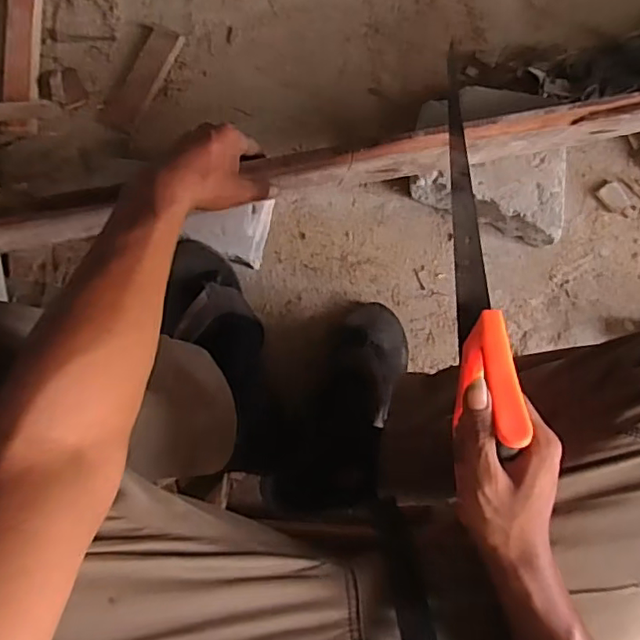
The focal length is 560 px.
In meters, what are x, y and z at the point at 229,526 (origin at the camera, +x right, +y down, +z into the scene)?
(-0.062, 0.148, 0.445)

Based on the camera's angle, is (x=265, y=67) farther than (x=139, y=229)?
Yes

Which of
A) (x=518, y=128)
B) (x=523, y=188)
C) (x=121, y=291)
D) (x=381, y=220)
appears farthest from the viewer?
(x=381, y=220)

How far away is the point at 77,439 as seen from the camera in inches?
13.16

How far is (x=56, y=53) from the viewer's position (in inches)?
29.82

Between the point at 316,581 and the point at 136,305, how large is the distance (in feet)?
0.740

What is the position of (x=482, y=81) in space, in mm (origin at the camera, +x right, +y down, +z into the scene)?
(229, -336, 738)

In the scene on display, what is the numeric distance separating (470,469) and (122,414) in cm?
21.8

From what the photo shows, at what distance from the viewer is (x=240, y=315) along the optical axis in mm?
690

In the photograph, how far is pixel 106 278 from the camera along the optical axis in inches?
15.61

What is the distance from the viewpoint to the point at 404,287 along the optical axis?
29.76 inches

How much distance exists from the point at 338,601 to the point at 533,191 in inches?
20.65

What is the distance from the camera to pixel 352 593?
413 millimetres

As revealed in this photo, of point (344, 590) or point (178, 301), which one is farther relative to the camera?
point (178, 301)

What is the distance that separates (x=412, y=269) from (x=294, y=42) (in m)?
0.354

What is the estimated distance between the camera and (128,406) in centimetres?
37.6

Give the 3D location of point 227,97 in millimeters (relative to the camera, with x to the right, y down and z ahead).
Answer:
(-122, -304, 760)

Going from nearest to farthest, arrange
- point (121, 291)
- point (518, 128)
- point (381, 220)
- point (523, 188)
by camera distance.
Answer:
point (121, 291) → point (518, 128) → point (523, 188) → point (381, 220)

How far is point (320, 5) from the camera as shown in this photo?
0.759 m

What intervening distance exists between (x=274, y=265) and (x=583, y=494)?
46.0 cm

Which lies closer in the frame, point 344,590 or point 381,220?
point 344,590

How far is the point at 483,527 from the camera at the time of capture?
37.0cm

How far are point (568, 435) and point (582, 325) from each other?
13.11 inches
